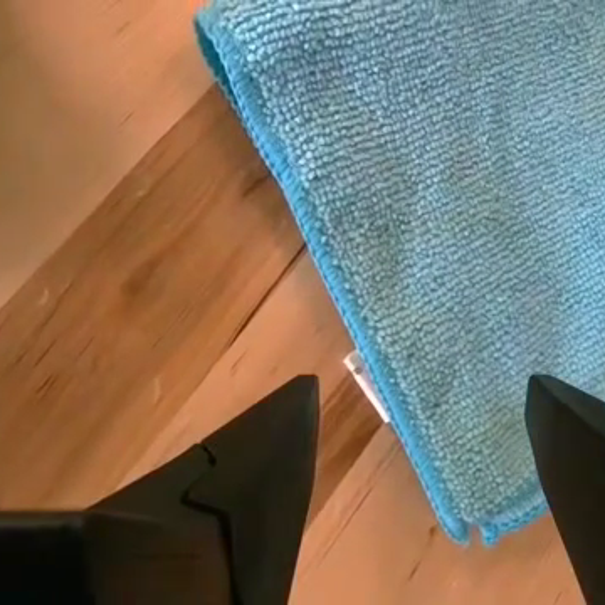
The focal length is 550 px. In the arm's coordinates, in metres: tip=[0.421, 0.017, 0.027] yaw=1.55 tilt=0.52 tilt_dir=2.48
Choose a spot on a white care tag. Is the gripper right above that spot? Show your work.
White care tag: pixel (353, 362)
Going straight down, the gripper lands at: (385, 390)
Offset right in the picture ≈ -0.006 m
Offset up in the picture ≈ 0.007 m
Picture right, in the arm's axes = (cos(yaw), sin(yaw)) = (cos(1.55), sin(1.55)) = (0.021, 1.000)
Picture up, in the arm's axes = (-sin(yaw), cos(yaw)) = (-1.000, 0.021)
Move = offset right × picture right + offset up × picture up = -0.006 × (0.021, 1.000) + 0.007 × (-1.000, 0.021) = (-0.007, -0.006) m
Target = tip + move = (0.421, 0.017) + (-0.007, -0.006) = (0.414, 0.011) m
Distance to move = √((-0.007)² + (-0.006)²) = 0.009 m
Lined up (within 0.02 m)? 0.009 < 0.02, so yes
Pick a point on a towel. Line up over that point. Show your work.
Towel: pixel (597, 178)
Going straight down, the gripper lands at: (385, 390)
Offset right in the picture ≈ 0.067 m
Offset up in the picture ≈ 0.061 m
Picture right, in the arm's axes = (cos(yaw), sin(yaw)) = (cos(1.55), sin(1.55)) = (0.021, 1.000)
Picture up, in the arm's axes = (-sin(yaw), cos(yaw)) = (-1.000, 0.021)
Move = offset right × picture right + offset up × picture up = 0.067 × (0.021, 1.000) + 0.061 × (-1.000, 0.021) = (-0.060, 0.068) m
Target = tip + move = (0.421, 0.017) + (-0.060, 0.068) = (0.361, 0.085) m
Distance to move = √((-0.060)² + 0.068²) = 0.091 m
Lined up to begin with (within 0.02 m)? 0.091 ≥ 0.02, so no
